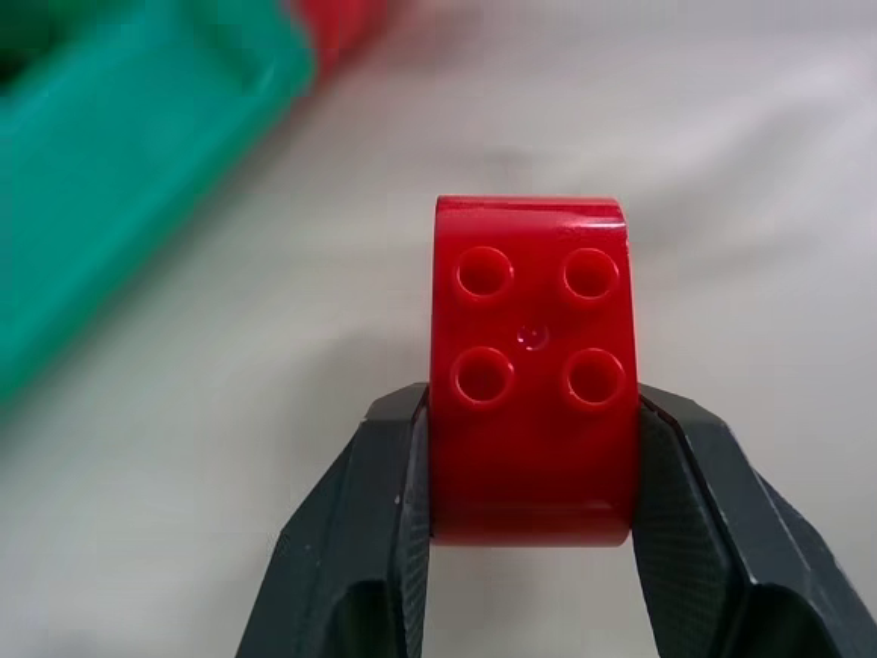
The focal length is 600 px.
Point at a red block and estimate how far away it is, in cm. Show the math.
Position in the image: (533, 341)
Edges: (533, 198), (533, 543)
Apparent span = 543 - 198 = 345 px
True span: about 5.5 cm
Distance = focal length * true span / apparent span = 600 * 5.5 / 345 = 9.6 cm
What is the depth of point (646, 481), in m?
0.08
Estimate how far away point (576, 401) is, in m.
0.09
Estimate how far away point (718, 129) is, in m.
0.16
